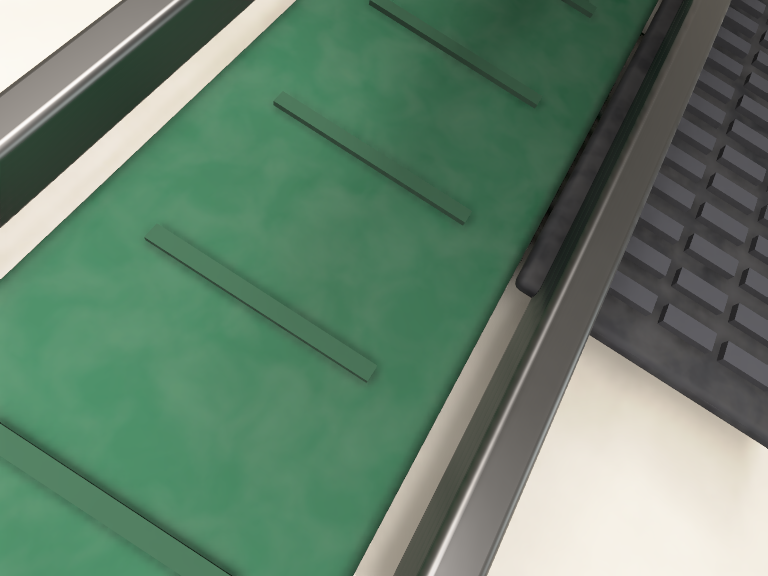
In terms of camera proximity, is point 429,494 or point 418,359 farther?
point 429,494

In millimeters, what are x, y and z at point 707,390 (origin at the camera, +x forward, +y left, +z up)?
(466, -281, -89)

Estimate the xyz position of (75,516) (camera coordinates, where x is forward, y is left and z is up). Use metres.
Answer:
(0.352, 0.202, -0.150)

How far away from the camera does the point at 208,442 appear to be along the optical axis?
0.385 m

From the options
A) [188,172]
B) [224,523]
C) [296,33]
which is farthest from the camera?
[296,33]

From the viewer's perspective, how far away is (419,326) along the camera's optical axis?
0.452 meters

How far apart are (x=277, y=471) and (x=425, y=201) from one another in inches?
10.48

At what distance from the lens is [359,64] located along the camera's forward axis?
54.3 centimetres

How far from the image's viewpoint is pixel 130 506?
1.182 feet

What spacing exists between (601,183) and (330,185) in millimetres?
246

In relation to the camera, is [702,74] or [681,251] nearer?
[681,251]

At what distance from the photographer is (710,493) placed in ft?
1.751

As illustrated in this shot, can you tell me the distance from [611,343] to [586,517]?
16.7 centimetres

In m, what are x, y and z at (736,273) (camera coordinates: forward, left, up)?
(0.522, -0.342, 0.014)

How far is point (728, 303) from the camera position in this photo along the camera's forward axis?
506mm

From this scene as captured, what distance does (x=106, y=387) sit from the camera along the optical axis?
1.260ft

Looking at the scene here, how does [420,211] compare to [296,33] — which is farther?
[296,33]

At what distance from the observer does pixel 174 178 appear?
1.491 ft

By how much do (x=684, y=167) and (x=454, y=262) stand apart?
272mm

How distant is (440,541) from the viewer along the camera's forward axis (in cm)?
33.4

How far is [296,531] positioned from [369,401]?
10.5 centimetres

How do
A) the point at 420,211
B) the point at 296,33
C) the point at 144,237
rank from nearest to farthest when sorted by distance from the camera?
the point at 144,237 < the point at 420,211 < the point at 296,33

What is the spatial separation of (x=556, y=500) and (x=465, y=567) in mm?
204
